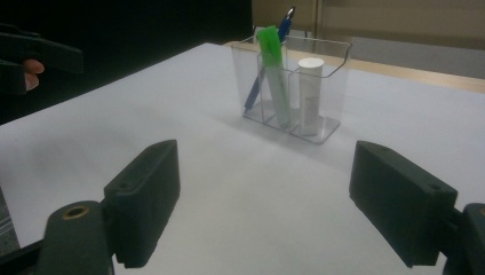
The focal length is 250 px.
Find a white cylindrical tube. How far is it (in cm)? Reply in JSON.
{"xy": [310, 64], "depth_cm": 25.7}
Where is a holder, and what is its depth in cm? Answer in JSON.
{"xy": [261, 105], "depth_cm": 32.2}
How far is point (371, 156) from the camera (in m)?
0.08
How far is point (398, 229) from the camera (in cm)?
6.8
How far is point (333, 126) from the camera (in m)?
0.30
